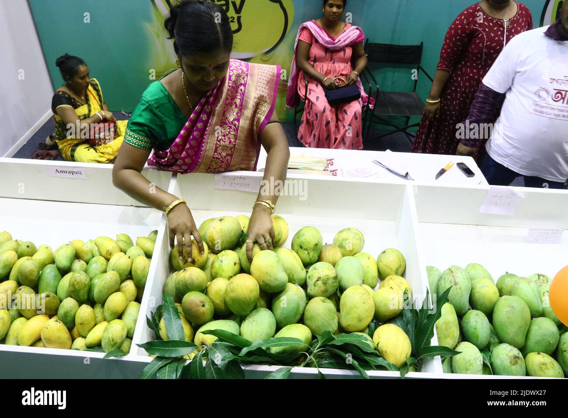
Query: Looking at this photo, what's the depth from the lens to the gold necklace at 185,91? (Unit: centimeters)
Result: In camera coordinates, the gold necklace at 185,91 has a depth of 165.5 centimeters.
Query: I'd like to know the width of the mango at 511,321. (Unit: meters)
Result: The mango at 511,321 is roughly 0.103 meters across.
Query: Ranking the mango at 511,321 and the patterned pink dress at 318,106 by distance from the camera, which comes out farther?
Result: Measured from the camera, the farther of the mango at 511,321 and the patterned pink dress at 318,106 is the patterned pink dress.
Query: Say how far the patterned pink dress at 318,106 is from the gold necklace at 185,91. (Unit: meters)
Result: Taking depth into account, the patterned pink dress at 318,106 and the gold necklace at 185,91 are 1.521 meters apart.
